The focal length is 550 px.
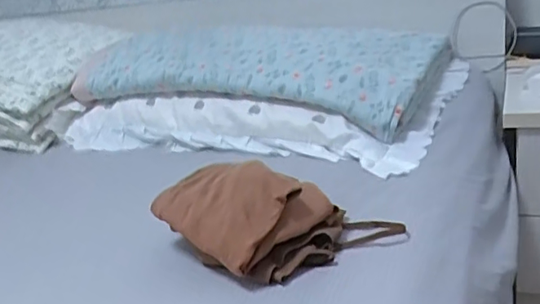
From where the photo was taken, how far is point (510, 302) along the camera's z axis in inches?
29.05

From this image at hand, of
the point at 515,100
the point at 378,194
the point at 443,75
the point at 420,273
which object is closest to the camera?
the point at 420,273

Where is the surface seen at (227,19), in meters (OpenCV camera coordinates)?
(-0.103, -0.324, 1.351)

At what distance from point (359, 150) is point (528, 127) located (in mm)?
325

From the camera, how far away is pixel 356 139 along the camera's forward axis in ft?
2.945

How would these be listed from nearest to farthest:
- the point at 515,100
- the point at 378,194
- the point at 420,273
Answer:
the point at 420,273, the point at 378,194, the point at 515,100

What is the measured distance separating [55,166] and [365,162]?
635 mm

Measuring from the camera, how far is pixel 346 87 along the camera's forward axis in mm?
927

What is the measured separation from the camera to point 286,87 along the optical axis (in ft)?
3.050

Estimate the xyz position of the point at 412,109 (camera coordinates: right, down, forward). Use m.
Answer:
(0.250, -0.074, 0.969)

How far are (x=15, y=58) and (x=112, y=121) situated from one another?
259mm

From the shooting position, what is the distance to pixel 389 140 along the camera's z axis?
2.925ft

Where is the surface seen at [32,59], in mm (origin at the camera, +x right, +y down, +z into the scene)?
(-507, -197, 1178)

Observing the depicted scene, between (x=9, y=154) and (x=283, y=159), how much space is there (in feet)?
2.052

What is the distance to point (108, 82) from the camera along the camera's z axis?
3.617ft

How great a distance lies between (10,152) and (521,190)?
3.386 ft

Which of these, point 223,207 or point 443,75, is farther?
point 443,75

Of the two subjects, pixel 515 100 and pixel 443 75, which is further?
pixel 443 75

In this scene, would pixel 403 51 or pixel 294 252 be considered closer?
pixel 294 252

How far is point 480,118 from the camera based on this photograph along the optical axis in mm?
1066

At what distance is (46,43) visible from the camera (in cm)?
123.6

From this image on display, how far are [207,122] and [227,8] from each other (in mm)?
449

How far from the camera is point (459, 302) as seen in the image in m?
0.599
